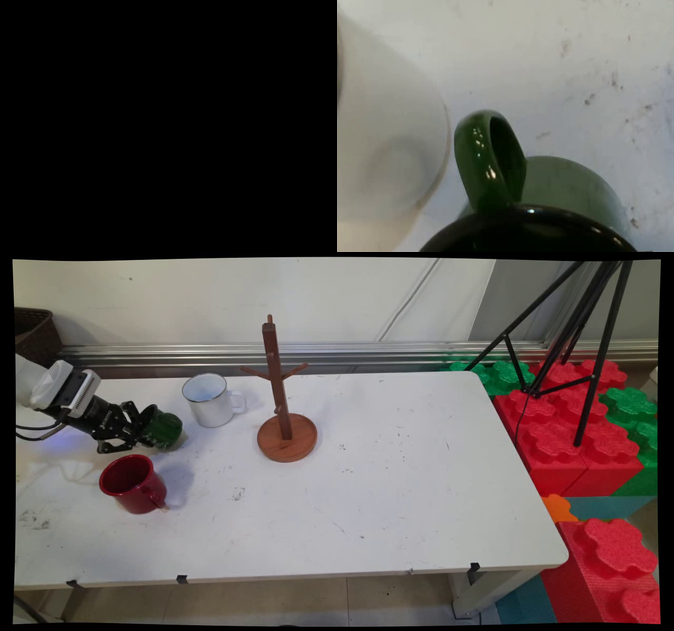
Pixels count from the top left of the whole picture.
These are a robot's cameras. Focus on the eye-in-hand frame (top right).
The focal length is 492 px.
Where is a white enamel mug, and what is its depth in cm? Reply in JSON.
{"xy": [367, 163], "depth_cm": 22.4}
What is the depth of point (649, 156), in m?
0.25
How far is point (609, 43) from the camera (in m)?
0.26
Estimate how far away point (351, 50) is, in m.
0.20
